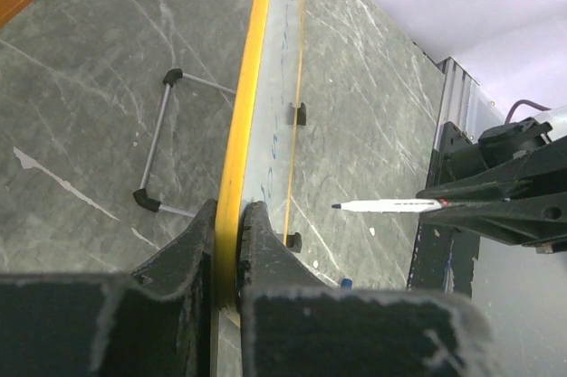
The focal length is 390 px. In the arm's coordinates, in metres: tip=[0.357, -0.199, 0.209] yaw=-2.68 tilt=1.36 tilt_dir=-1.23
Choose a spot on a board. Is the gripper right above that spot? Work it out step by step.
Board: pixel (253, 155)
Spot straight below the gripper: (114, 278)
Offset right in the picture ~ -0.006 m (measured parallel to the ground, though from here the point appears right of the landing spot)
Offset up in the picture ~ 0.011 m
Picture right, in the arm's axes = (cos(yaw), sin(yaw)) = (cos(-2.68), sin(-2.68)) = (-0.895, -0.445)
Picture up, in the arm's axes = (-sin(yaw), cos(yaw)) = (0.445, -0.895)
Move = offset right * picture right + offset up * picture up = -0.006 * (-0.895, -0.445) + 0.011 * (0.445, -0.895) = (0.010, -0.007) m
New position = tip + move = (0.357, -0.199) + (0.010, -0.007) = (0.367, -0.206) m
Length of the move = sqrt(0.010**2 + (-0.007)**2) = 0.012 m
Lined up (within 0.02 m)? 0.012 < 0.02, so yes
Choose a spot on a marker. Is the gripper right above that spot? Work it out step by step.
Marker: pixel (383, 205)
Spot straight below the gripper: (114, 278)
Offset right in the picture ~ 0.152 m
Offset up in the picture ~ 0.046 m
Picture right, in the arm's axes = (cos(yaw), sin(yaw)) = (cos(-2.68), sin(-2.68)) = (-0.895, -0.445)
Picture up, in the arm's axes = (-sin(yaw), cos(yaw)) = (0.445, -0.895)
Move = offset right * picture right + offset up * picture up = 0.152 * (-0.895, -0.445) + 0.046 * (0.445, -0.895) = (-0.116, -0.109) m
New position = tip + move = (0.357, -0.199) + (-0.116, -0.109) = (0.241, -0.308) m
Length of the move = sqrt((-0.116)**2 + (-0.109)**2) = 0.159 m
Lined up (within 0.02 m)? 0.159 >= 0.02, so no
